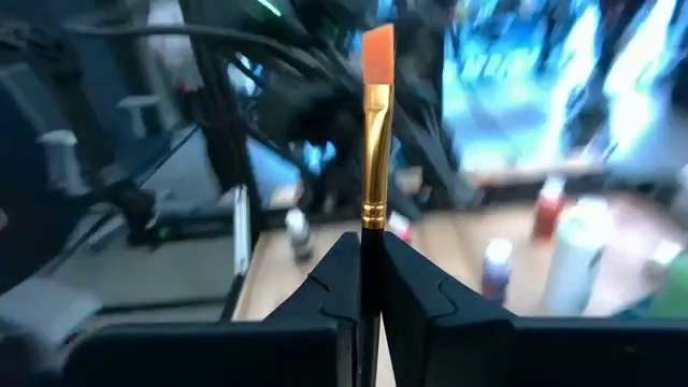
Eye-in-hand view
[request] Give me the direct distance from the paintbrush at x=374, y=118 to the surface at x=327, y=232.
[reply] Roughly 60.2 centimeters.
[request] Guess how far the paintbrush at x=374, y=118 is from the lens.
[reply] Close to 8.1 centimeters.
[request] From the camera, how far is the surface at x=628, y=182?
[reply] Estimated at 65.7 centimeters.
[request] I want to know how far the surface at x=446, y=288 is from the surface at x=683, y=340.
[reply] Estimated: 3.8 centimeters.
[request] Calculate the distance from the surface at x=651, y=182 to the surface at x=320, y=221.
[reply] roughly 62.7 centimeters
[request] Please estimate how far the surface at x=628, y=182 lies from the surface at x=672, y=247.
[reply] approx 18.8 centimeters
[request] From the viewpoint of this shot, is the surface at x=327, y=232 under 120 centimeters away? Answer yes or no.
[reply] yes
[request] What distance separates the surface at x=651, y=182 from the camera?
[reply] The surface at x=651, y=182 sits about 64.3 centimeters away.
